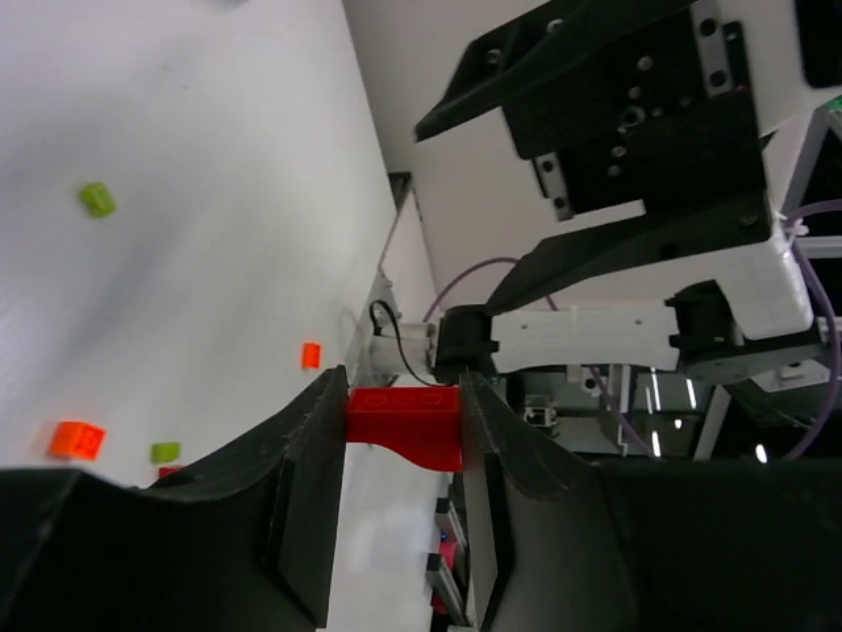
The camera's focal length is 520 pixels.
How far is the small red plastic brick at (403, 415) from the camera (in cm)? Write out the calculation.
Real size ≈ 1.9 cm
Opposite edges: (403, 387), (403, 456)
Size in pixels = 456 - 387 = 69 px
Depth = focal length × real size / size in pixels = 520 × 1.9 / 69 = 14.3 cm
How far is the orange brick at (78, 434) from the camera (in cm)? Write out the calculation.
Real size ≈ 1.7 cm
Opposite edges: (71, 457), (83, 422)
Size in pixels = √((83 - 71)² + (457 - 422)²) = 37 px
Depth = focal length × real size / size in pixels = 520 × 1.7 / 37 = 23.9 cm
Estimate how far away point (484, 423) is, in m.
0.10
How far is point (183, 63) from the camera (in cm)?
33.8
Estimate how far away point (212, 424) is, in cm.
36.4
